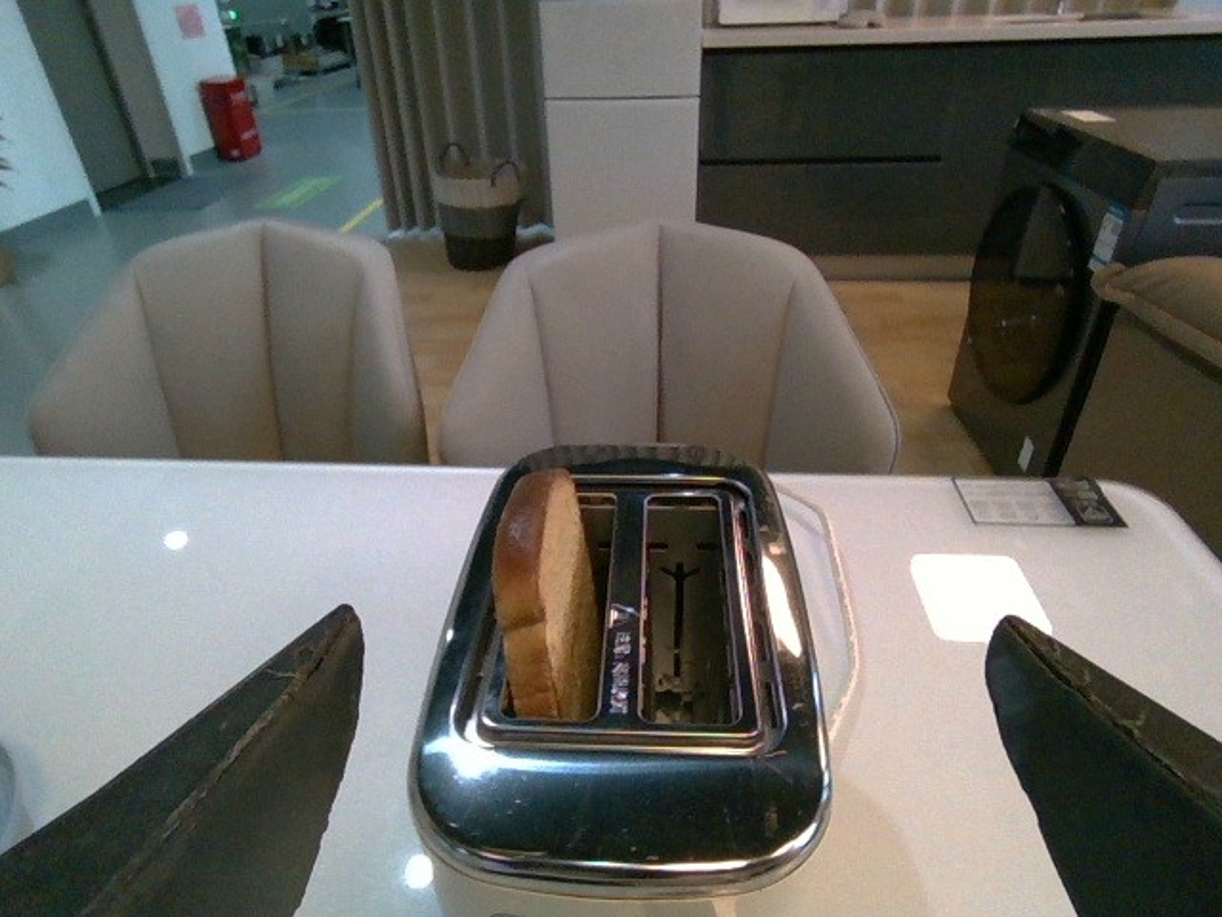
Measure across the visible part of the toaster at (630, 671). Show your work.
Physical span ~ 15.4 cm
Edge pixels: (432, 671), (818, 671)
Span in pixels = 818 - 432 = 386 px
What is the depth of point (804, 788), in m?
0.259
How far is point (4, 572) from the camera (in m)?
0.655
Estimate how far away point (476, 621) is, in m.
0.328
